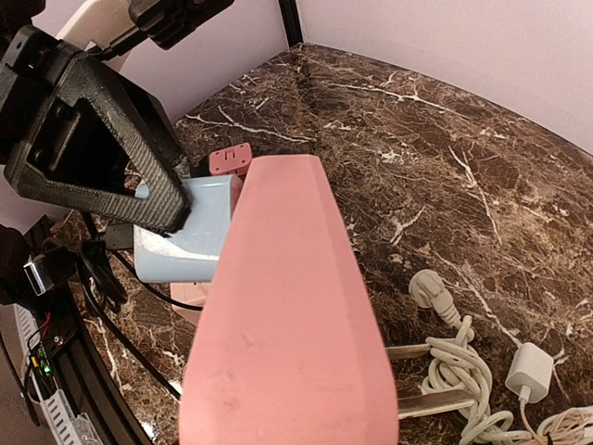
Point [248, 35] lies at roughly 65.5 cm from the camera.
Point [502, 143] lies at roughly 39.9 cm from the camera.
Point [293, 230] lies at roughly 7.7 cm from the camera.
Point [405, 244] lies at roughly 34.1 cm from the camera.
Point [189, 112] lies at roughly 59.5 cm from the camera.
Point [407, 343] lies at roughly 27.9 cm from the camera.
